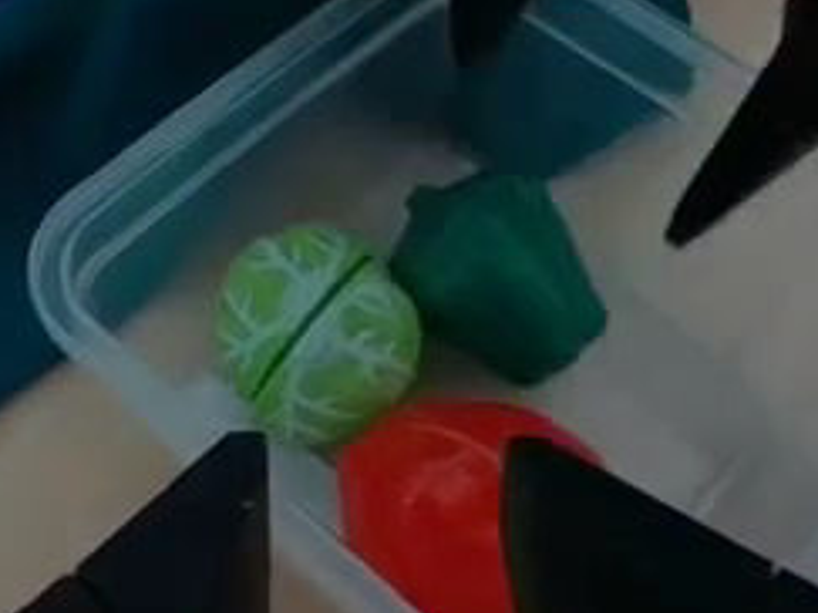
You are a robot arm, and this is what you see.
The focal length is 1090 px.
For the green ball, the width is 4.5cm.
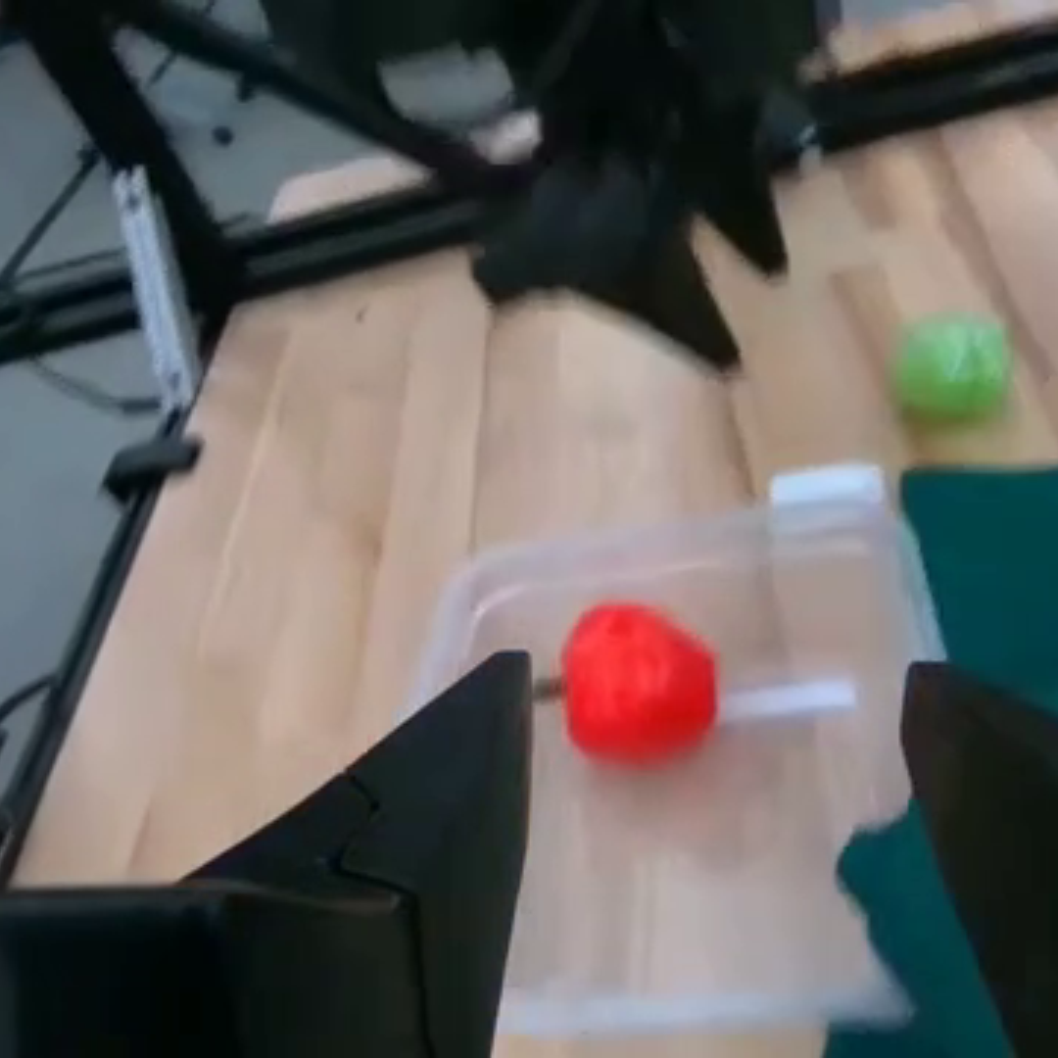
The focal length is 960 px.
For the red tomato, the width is 5.3cm.
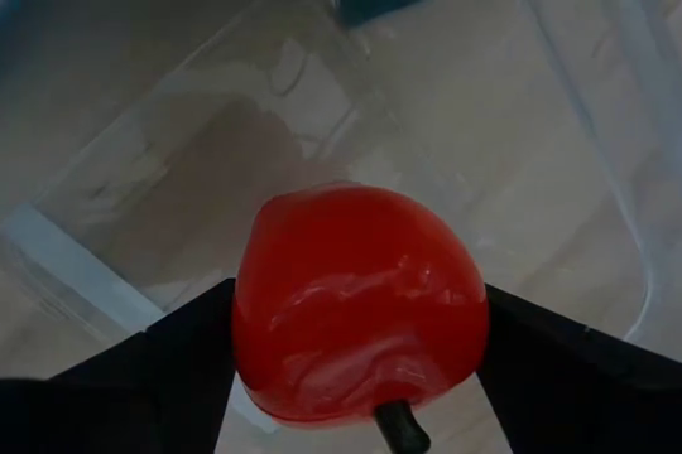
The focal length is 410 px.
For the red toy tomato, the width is 5.1cm.
